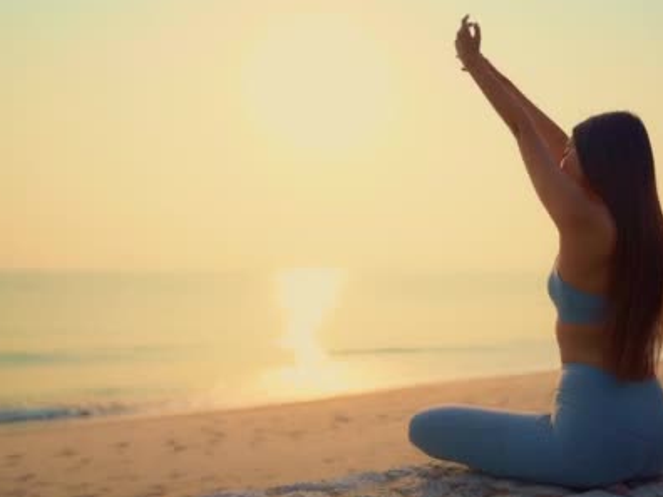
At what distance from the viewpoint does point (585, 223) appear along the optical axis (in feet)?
10.1

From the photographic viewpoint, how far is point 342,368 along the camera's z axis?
19.7 m

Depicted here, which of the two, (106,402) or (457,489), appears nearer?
(457,489)

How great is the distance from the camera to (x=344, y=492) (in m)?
3.89

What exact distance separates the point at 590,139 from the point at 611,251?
44 centimetres

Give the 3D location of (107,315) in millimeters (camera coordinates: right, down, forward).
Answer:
(-9945, 2994, 38480)

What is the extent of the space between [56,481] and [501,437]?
5.87 metres

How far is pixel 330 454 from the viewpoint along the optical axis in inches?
358

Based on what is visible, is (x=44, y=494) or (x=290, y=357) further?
(x=290, y=357)

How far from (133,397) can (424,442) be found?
41.3ft

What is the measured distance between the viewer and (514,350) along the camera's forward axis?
22.5 m

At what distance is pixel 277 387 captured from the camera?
16.7 m

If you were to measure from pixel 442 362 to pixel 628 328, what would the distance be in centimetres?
1765

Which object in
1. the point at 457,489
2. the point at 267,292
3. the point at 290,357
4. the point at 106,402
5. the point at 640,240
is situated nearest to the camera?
the point at 640,240

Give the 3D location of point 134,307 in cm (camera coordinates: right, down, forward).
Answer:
(-1013, 303, 4442)

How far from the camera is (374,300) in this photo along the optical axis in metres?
52.2

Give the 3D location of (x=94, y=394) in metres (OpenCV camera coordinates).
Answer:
(-4.43, 2.74, 16.20)

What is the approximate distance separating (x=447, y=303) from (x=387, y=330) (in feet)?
57.7

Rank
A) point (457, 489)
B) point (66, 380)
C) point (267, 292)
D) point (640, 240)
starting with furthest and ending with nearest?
point (267, 292)
point (66, 380)
point (457, 489)
point (640, 240)

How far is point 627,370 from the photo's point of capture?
3264mm

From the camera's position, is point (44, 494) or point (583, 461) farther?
point (44, 494)

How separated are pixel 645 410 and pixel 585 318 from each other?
18.5 inches

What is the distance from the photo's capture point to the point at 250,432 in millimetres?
10566
